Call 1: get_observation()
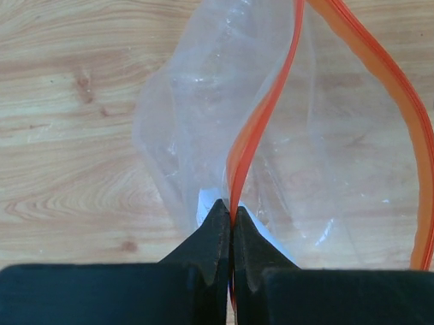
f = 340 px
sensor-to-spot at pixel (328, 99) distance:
33.7 cm
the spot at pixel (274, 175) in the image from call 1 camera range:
34.6 cm
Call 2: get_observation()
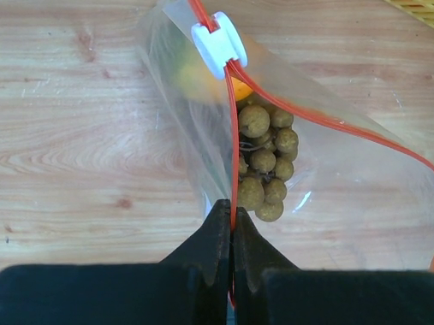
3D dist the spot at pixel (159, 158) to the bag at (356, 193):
24.1 cm
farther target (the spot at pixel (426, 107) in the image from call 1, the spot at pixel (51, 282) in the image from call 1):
the spot at pixel (426, 107) in the image from call 1
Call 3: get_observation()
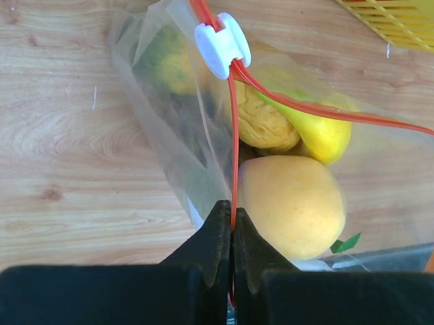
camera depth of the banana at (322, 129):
21.9 cm
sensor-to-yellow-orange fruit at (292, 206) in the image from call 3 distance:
21.4 cm
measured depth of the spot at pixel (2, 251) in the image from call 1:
36.3 cm
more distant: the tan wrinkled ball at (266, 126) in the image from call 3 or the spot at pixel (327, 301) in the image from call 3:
the tan wrinkled ball at (266, 126) in the image from call 3
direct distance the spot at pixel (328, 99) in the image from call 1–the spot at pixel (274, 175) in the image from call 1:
9.4 cm
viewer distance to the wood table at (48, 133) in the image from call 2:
35.4 cm
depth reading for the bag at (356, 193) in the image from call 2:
40.4 cm
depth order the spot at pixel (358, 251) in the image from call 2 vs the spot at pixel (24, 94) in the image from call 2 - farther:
the spot at pixel (358, 251) in the image from call 2
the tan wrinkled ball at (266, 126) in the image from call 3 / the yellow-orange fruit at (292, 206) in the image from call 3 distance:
5.6 cm
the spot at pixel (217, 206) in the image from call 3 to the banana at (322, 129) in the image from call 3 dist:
11.3 cm
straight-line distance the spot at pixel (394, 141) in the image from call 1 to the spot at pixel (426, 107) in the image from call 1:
4.8 cm
